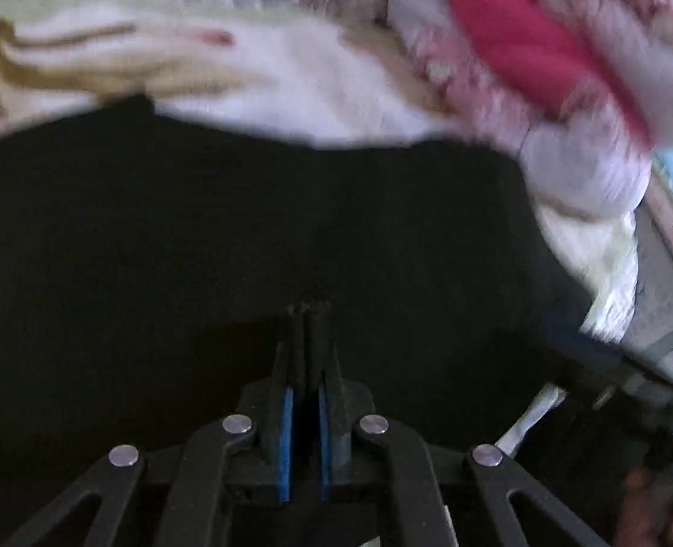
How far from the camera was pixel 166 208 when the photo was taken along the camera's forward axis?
14.0cm

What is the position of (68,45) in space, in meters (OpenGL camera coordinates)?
(-0.191, 0.165, -0.172)

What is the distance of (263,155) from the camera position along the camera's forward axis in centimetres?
18.2

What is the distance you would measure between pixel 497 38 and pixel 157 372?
0.476 meters

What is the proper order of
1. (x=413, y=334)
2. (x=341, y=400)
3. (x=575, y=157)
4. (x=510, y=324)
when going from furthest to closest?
(x=575, y=157), (x=510, y=324), (x=413, y=334), (x=341, y=400)

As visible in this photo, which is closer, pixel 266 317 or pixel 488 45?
pixel 266 317

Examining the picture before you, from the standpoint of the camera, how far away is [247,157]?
0.176 m

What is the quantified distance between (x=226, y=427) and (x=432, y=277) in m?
0.144

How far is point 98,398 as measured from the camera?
3.73 inches

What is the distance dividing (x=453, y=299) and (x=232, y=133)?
0.148 metres

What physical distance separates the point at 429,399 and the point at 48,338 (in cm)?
15.8

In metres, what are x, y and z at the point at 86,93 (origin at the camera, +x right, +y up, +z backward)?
(-0.149, 0.108, -0.164)

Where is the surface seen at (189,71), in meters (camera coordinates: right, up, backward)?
(-0.096, 0.134, -0.203)

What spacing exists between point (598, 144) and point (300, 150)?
0.291 m

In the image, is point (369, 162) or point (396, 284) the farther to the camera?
point (369, 162)

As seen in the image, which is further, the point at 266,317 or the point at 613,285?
the point at 613,285

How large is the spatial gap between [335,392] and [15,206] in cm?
14.0

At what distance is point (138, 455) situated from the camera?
6.1 centimetres

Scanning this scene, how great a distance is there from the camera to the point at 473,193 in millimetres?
235

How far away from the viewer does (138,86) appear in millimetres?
183

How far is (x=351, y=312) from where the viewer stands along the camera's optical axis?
16.2 cm

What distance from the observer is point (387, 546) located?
51 millimetres

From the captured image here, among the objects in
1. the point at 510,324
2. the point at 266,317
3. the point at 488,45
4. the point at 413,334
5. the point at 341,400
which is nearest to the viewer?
the point at 341,400
